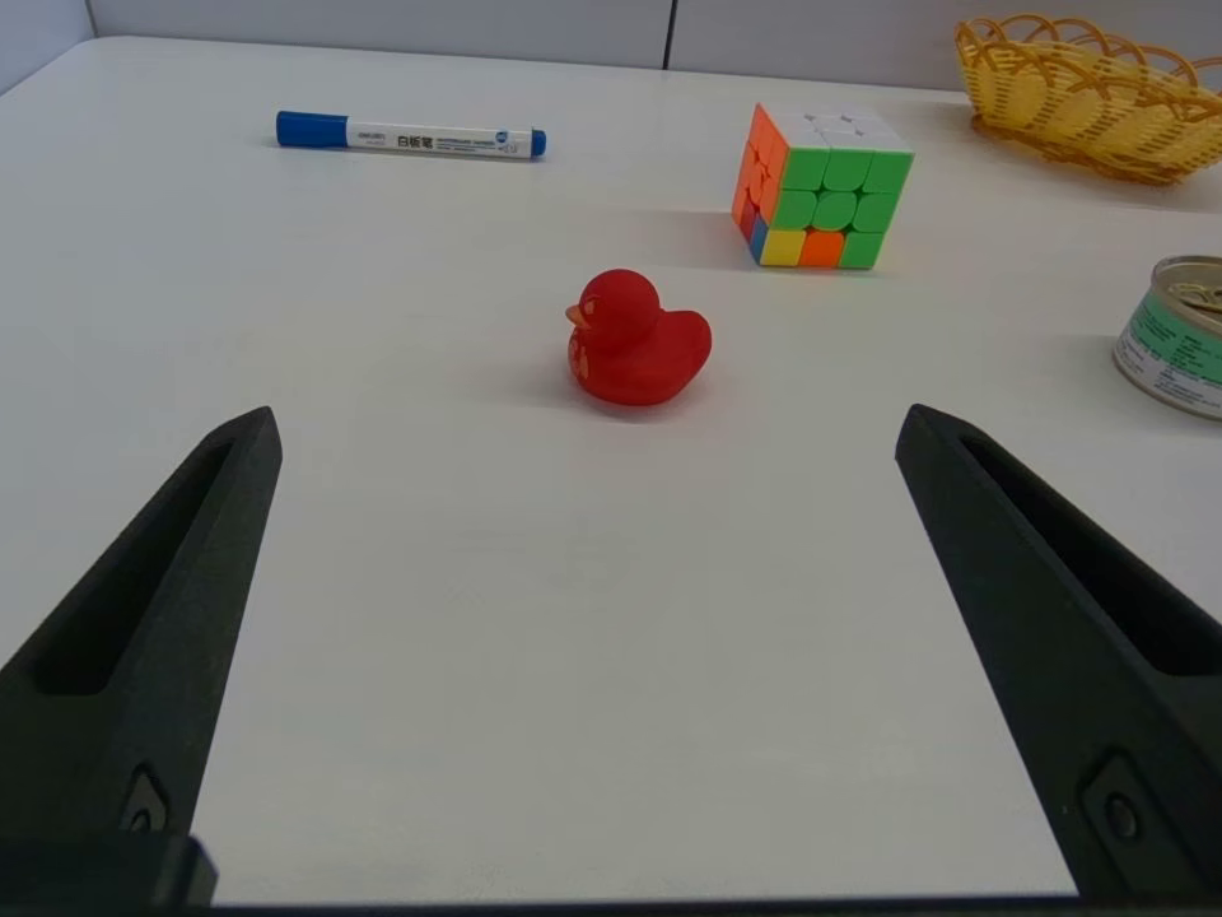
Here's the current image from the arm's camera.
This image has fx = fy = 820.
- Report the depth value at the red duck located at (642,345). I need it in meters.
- 0.277m from the camera.
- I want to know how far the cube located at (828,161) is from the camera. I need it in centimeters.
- Close to 34.0cm.
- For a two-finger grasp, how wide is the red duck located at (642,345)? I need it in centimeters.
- Around 4.7cm across.
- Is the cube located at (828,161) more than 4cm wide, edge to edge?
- Yes
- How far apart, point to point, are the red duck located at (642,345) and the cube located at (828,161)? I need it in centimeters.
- It's about 13.7cm.
